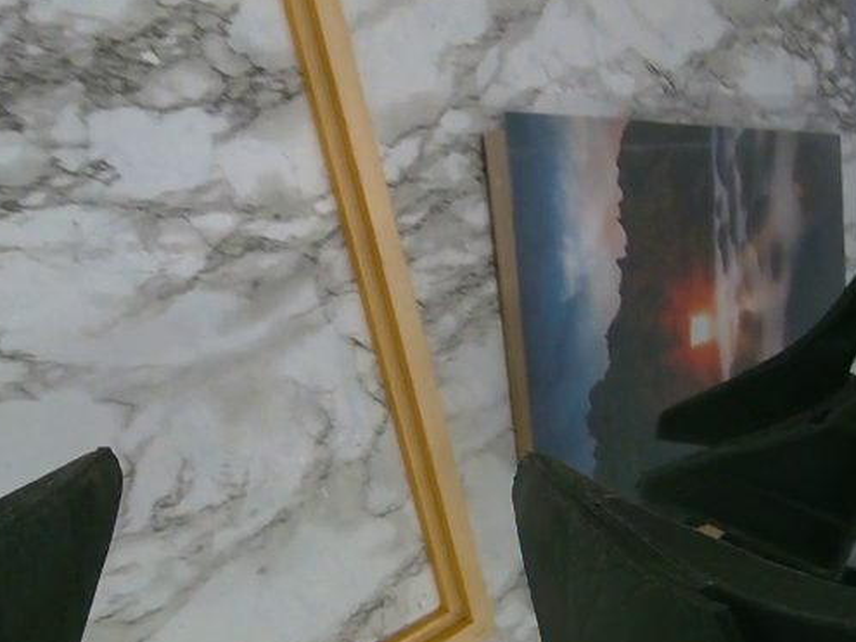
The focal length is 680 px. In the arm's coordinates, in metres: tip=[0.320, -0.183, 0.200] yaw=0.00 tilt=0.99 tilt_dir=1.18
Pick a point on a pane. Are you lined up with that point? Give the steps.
Pane: at (70, 243)
Going straight down, the gripper lands at: (131, 431)
Error right in the image ≈ -0.027 m
Error up in the image ≈ 0.082 m
Image right, in the arm's axes = (cos(yaw), sin(yaw)) = (cos(0.00), sin(0.00)) = (1.000, 0.000)
Image up, in the arm's axes = (-sin(yaw), cos(yaw)) = (0.000, 1.000)
Move = error right * image right + error up * image up = -0.027 * (1.000, 0.000) + 0.082 * (0.000, 1.000) = (-0.027, 0.082) m
Target = tip + move = (0.320, -0.183) + (-0.027, 0.082) = (0.293, -0.101) m
Length of the move = sqrt((-0.027)^2 + 0.082^2) = 0.086 m
Lined up (within 0.02 m)? 0.086 >= 0.02, so no
